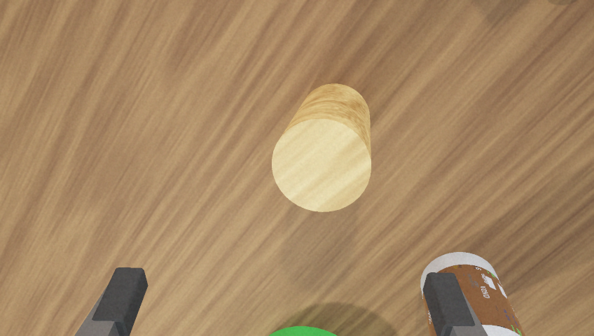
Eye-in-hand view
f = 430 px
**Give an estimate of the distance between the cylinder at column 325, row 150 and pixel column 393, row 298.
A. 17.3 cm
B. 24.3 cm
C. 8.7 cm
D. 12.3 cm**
A.

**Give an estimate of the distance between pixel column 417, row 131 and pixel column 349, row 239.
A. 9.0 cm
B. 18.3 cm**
A.

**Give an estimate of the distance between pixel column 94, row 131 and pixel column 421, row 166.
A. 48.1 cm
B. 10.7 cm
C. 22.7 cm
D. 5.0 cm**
C.

